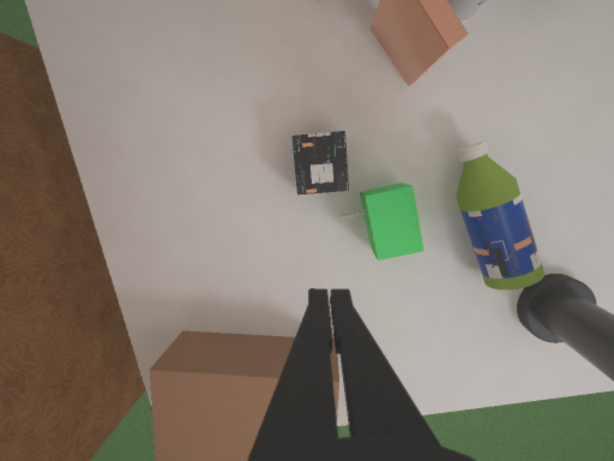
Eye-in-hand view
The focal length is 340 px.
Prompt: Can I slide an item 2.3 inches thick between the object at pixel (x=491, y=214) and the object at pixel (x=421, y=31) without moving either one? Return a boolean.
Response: True

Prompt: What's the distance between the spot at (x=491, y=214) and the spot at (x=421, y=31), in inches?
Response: Around 7.9 inches

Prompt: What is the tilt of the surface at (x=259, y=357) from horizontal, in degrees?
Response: Around 90°

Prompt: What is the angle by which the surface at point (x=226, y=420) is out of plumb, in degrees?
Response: Around 90°

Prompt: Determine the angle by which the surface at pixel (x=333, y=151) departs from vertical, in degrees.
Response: Around 90°

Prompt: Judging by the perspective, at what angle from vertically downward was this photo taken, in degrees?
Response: Around 11°

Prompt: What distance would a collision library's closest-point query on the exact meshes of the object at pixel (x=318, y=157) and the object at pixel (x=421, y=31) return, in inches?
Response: Around 3.7 inches

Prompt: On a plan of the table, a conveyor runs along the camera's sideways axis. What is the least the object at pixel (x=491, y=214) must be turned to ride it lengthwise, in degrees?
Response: Around 68°

